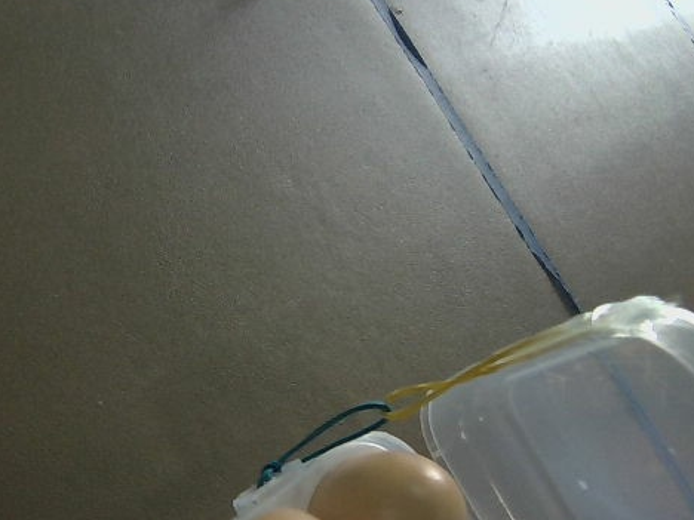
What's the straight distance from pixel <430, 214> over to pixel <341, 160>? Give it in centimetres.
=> about 5.2 centimetres
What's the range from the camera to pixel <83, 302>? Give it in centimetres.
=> about 21.8 centimetres
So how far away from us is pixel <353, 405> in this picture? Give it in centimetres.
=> about 26.0 centimetres
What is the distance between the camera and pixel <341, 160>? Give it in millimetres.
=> about 316 millimetres
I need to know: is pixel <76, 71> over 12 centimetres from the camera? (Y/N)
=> Y
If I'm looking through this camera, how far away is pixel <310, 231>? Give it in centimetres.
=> about 28.6 centimetres
